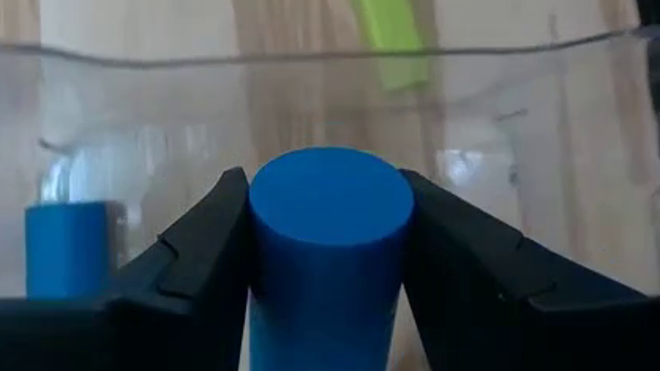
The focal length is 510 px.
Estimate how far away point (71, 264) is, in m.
0.187
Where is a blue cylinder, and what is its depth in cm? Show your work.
Pixel: (327, 236)
Endpoints: (258, 268), (401, 268)
Size in pixels = 401 - 258 = 143 px
Actual size ~ 2.5 cm
Depth = focal length * actual size / size in pixels = 510 * 2.5 / 143 = 8.9 cm
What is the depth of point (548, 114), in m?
0.268
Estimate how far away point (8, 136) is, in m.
0.218
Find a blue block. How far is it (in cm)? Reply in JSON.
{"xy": [67, 248], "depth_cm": 18.8}
